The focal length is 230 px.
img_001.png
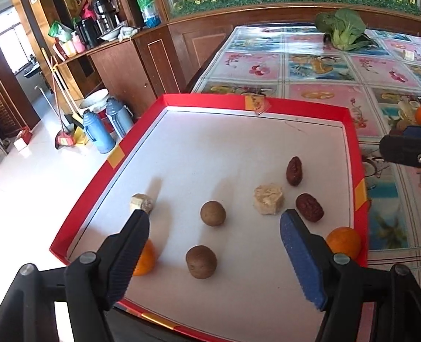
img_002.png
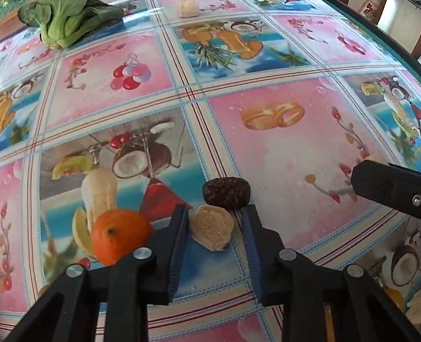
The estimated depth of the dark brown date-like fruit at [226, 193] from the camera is 5 inches.
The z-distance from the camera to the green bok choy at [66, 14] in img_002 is 8 inches.
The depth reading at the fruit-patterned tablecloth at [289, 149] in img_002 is 6 inches.
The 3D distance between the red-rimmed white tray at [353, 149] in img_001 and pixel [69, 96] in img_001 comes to 85 inches.
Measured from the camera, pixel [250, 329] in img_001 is 5 inches away.
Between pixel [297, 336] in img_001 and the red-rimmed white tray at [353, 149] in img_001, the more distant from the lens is the red-rimmed white tray at [353, 149] in img_001.
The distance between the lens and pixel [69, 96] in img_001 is 66 inches.
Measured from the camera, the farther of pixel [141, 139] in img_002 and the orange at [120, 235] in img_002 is pixel [141, 139] in img_002.
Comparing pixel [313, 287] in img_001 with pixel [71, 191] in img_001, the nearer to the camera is pixel [313, 287] in img_001.
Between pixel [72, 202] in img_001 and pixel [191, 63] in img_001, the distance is 50 inches.
